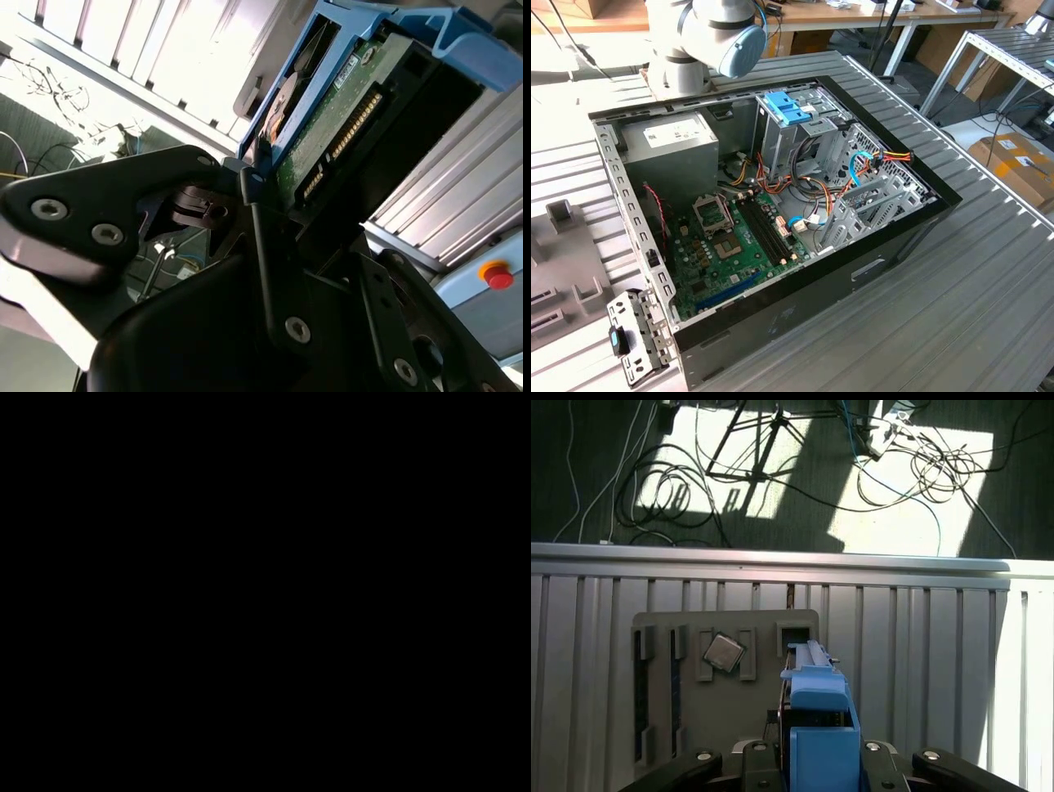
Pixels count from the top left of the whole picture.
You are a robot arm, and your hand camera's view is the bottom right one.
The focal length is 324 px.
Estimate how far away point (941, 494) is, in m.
1.25
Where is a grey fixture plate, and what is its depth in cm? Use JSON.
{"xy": [670, 727], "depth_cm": 33.7}
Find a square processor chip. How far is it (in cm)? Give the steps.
Position in the image: (723, 652)
Edge pixels: (709, 645), (739, 662)
Apparent span = √((739 − 709)² + (662 − 645)²) = 34 px
Actual span ≈ 3.7 cm
Depth = focal length × actual span / apparent span = 324 × 3.7 / 34 = 35.3 cm
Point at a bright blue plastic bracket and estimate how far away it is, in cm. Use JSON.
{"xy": [818, 732], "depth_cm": 10.3}
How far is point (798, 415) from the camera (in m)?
1.24
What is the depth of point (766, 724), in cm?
35.6
